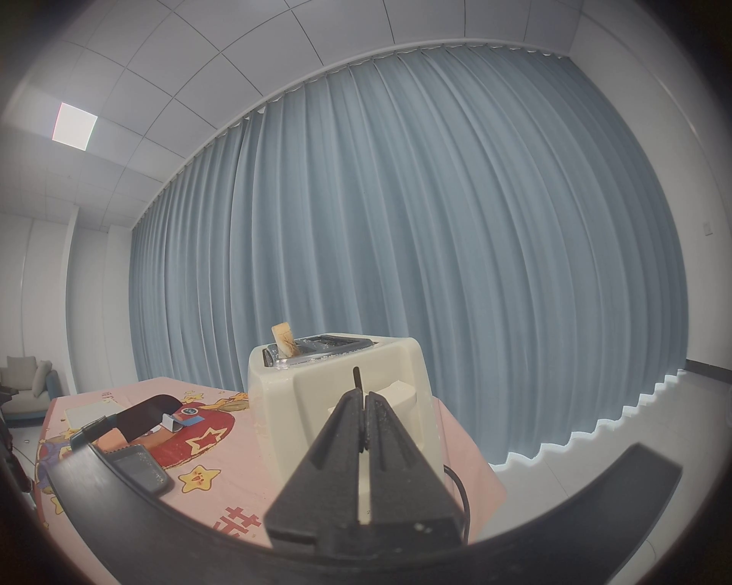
<question>If you stretched a string from point (495, 293) straight to the lever at pixel (398, 395), how long would it be?</question>
<answer>Approximately 82.4cm.</answer>
<question>If you stretched a string from point (214, 332) straight to point (460, 334), how long would it be?</question>
<answer>Approximately 149.7cm.</answer>
<question>If you stretched a string from point (205, 320) straight to point (364, 210), how long would it be?</question>
<answer>Approximately 134.4cm.</answer>
<question>If you stretched a string from point (267, 409) straight to point (468, 323), how long would it be?</question>
<answer>Approximately 86.6cm.</answer>
